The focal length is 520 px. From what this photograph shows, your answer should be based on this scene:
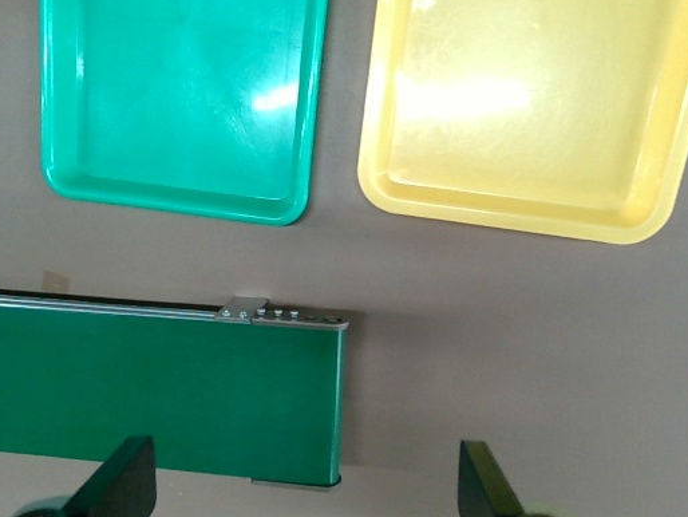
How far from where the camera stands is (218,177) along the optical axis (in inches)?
19.24

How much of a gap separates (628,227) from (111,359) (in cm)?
46.6

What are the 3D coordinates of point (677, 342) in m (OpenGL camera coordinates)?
(0.310, -0.078, -0.475)

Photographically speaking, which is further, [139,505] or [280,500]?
[280,500]

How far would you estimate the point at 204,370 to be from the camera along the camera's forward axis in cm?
45.6

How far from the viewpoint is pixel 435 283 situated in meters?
0.488

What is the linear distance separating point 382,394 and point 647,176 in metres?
0.312

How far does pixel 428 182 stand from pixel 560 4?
18.0 cm

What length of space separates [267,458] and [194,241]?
21.6 cm

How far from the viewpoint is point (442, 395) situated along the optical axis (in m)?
0.511

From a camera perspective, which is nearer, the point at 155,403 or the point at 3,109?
the point at 155,403

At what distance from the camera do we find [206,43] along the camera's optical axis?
465mm

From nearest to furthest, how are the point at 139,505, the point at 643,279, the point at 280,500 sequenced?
the point at 139,505 < the point at 643,279 < the point at 280,500

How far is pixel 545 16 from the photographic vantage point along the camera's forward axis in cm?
43.0

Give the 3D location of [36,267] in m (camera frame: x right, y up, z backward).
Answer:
(-0.316, -0.009, -0.530)

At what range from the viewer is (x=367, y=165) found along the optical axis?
45.0cm

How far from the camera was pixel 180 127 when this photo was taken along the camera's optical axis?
484 mm

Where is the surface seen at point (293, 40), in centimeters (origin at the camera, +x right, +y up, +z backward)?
(-4.4, 19.1, -45.7)

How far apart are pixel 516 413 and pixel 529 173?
23.3 cm

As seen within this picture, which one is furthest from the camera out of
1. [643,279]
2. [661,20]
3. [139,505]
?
[643,279]

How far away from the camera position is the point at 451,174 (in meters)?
0.467

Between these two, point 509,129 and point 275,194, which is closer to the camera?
point 509,129

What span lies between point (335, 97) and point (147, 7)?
0.187 metres
